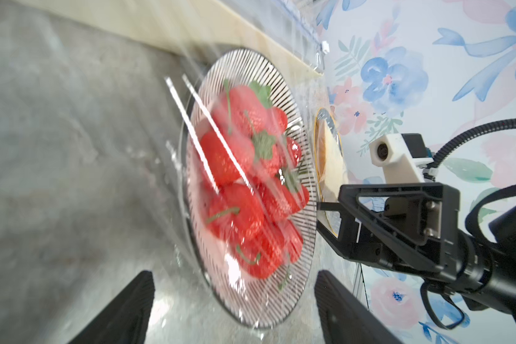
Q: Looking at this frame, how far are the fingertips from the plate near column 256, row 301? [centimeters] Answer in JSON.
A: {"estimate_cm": 6.5}
